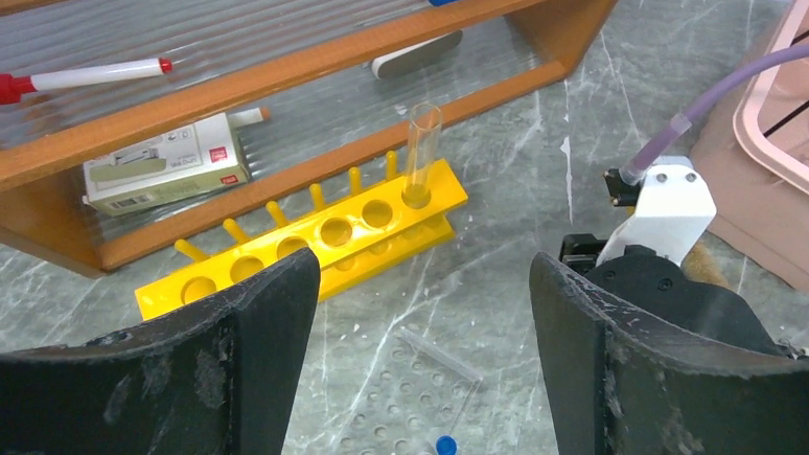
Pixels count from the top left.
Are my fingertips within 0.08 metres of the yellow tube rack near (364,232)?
no
